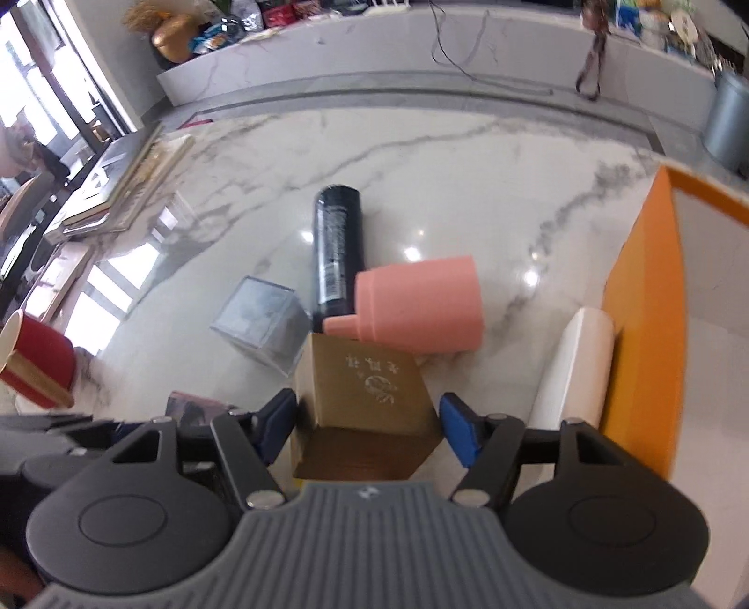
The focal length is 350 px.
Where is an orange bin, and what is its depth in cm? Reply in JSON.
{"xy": [646, 337], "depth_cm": 11.7}
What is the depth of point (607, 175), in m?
0.275
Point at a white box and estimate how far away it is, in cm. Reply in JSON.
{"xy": [578, 370], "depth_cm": 14.4}
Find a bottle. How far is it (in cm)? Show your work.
Position in the image: (337, 248)
Opposite edges: (312, 258), (364, 259)
Span in pixels = √((364 - 312)² + (259 - 258)²) = 52 px
Actual span ≈ 3.8 cm
Distance from the camera = focal length × actual span / span in pixels = 350 × 3.8 / 52 = 25.6 cm
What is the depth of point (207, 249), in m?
0.324
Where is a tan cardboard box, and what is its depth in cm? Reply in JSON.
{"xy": [365, 403], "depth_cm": 13.3}
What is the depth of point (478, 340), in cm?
19.5
